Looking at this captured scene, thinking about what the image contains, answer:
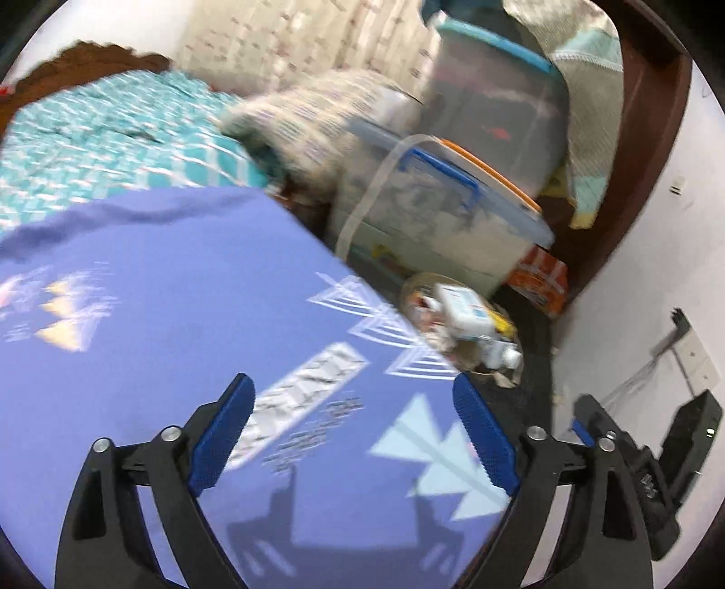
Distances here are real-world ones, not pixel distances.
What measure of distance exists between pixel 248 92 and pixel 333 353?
5.337 feet

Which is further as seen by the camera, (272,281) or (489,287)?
(489,287)

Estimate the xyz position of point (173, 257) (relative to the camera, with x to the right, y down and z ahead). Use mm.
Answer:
(-233, -60, 296)

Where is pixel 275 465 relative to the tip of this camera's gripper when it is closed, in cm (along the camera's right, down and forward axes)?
(-6.1, 8.7, 4.8)

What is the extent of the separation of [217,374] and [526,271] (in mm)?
1227

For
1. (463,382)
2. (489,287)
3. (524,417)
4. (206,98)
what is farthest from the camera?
(206,98)

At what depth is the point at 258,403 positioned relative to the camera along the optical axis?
21.2 centimetres

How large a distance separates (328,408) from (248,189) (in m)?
0.414

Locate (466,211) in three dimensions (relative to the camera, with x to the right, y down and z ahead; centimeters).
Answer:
(19.9, -16.7, 45.5)

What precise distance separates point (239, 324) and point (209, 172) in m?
0.441

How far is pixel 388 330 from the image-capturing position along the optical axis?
0.327 m

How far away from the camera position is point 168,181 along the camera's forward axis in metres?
0.417

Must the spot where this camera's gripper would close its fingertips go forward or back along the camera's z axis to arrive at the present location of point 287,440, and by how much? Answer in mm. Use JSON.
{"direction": "forward", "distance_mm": 66}

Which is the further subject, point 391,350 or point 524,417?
point 524,417

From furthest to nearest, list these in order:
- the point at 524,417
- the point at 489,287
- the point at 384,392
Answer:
1. the point at 524,417
2. the point at 489,287
3. the point at 384,392

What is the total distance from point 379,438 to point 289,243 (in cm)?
29.6

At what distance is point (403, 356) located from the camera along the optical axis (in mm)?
305

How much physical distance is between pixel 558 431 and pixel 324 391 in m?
0.887

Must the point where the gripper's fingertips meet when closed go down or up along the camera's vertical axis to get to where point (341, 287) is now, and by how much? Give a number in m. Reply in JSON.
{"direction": "up", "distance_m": 0.058}

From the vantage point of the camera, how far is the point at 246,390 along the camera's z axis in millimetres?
99

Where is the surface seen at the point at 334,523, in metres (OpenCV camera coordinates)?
(-0.016, 0.162, 0.158)

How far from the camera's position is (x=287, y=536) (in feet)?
0.460

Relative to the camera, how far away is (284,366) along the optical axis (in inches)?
9.74

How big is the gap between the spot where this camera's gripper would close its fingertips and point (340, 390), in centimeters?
12.7

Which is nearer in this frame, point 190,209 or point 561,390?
point 190,209

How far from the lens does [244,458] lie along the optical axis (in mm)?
173

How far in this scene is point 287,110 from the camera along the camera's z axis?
507 mm
